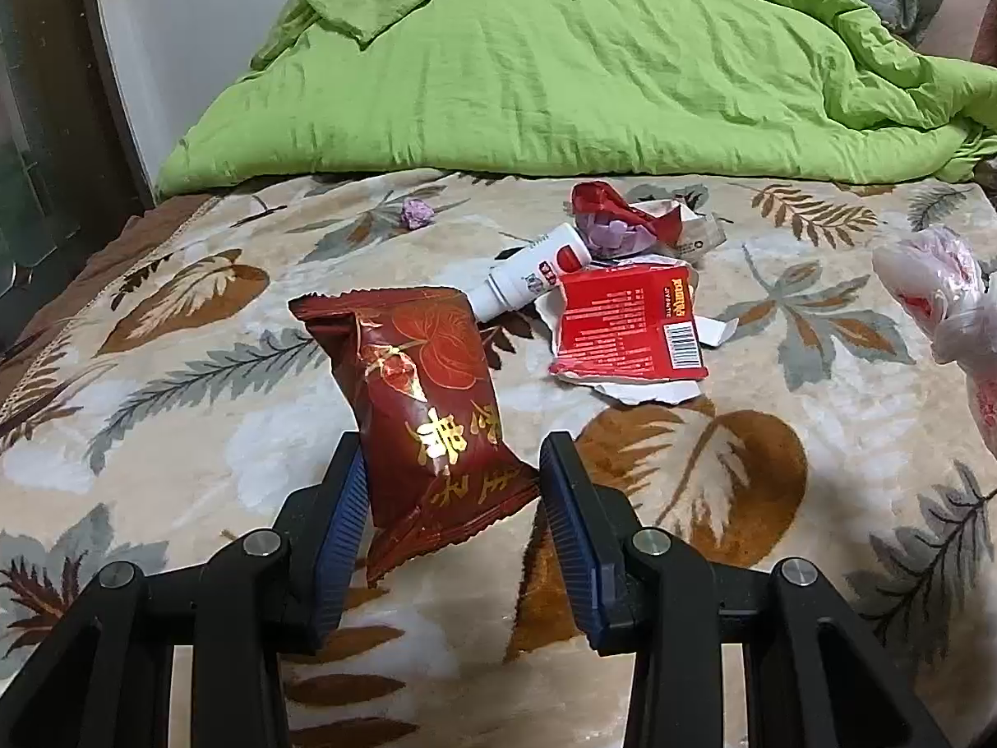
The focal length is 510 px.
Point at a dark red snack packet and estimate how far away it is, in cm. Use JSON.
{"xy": [424, 409], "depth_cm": 10.5}
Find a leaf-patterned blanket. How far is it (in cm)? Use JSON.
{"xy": [708, 508], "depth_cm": 18.5}
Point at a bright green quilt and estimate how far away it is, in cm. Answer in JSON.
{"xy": [584, 48], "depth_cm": 55.8}
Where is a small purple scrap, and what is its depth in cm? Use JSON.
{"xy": [417, 214], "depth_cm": 45.4}
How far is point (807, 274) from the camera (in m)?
0.322
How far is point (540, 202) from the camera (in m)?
0.486
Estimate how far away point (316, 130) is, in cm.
56.4
